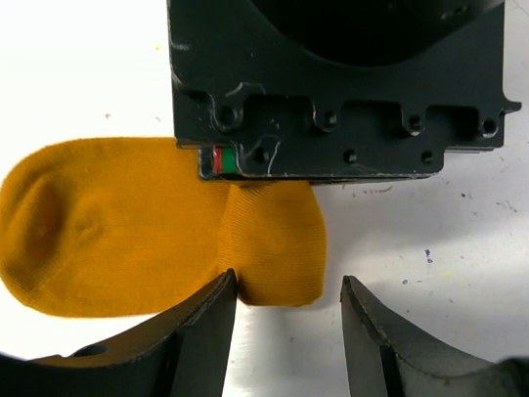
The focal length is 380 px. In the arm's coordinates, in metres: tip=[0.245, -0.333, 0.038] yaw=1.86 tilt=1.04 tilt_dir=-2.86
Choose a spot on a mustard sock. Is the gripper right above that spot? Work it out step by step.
Mustard sock: at (110, 229)
Where the gripper would land: (288, 283)
Gap right in the image ≈ -0.085 m
Gap up in the image ≈ 0.024 m
Image right, in the arm's axes = (cos(yaw), sin(yaw)) = (cos(1.86), sin(1.86)) = (-0.285, 0.958)
Image up, in the arm's axes = (-sin(yaw), cos(yaw)) = (-0.958, -0.285)
Move = gap right × image right + gap up × image up = -0.085 × (-0.285, 0.958) + 0.024 × (-0.958, -0.285) = (0.001, -0.088) m
New position = tip + move = (0.245, -0.333) + (0.001, -0.088) = (0.246, -0.421) m
Distance to move = √(0.001² + (-0.088)²) = 0.088 m
Lined up (within 0.02 m)? 0.088 ≥ 0.02, so no
